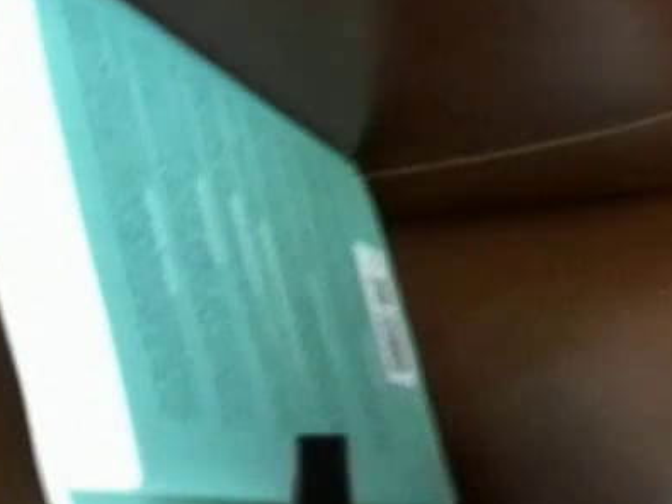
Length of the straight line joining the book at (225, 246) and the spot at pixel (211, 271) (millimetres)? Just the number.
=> 19
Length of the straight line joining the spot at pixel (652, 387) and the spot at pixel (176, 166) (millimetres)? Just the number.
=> 288
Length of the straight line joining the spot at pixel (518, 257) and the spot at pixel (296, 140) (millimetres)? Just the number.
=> 181
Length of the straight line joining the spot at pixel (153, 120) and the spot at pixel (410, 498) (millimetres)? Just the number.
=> 170
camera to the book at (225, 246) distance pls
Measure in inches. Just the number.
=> 15.2
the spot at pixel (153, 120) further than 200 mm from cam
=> Yep.
